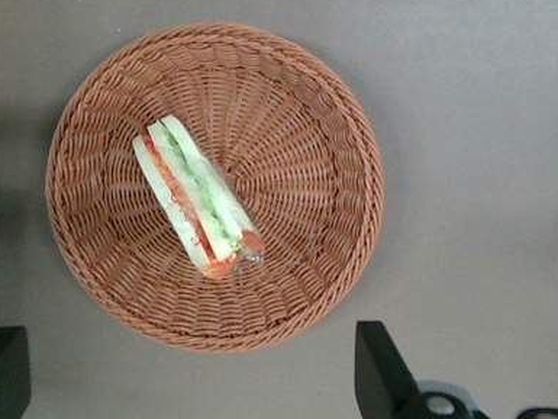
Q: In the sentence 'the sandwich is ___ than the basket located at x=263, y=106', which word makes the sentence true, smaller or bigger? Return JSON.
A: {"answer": "smaller"}
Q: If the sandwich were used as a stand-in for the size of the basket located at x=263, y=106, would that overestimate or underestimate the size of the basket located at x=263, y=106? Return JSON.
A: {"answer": "underestimate"}
